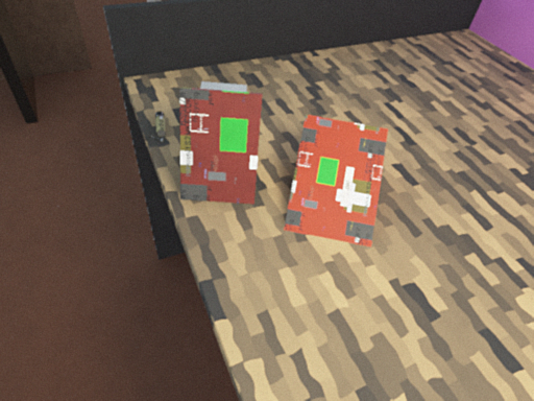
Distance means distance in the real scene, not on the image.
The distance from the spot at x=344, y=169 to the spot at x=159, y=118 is 16 in.
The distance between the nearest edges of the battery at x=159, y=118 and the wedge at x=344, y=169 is 11 in.
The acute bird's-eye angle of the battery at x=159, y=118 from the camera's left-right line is 77 deg.
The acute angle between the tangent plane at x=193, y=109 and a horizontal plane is 66 deg.
